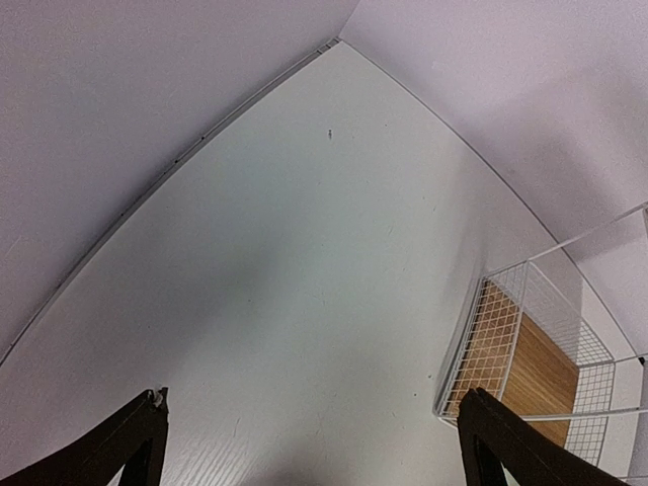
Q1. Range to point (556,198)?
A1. 51.7 centimetres

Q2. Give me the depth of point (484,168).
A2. 51.8 centimetres

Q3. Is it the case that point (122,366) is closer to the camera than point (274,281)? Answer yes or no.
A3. yes

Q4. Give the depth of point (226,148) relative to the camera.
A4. 34.7 centimetres

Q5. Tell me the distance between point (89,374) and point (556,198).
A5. 71.0 centimetres

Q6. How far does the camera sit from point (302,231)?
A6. 34.6 centimetres

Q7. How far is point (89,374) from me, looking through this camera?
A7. 22.5 centimetres

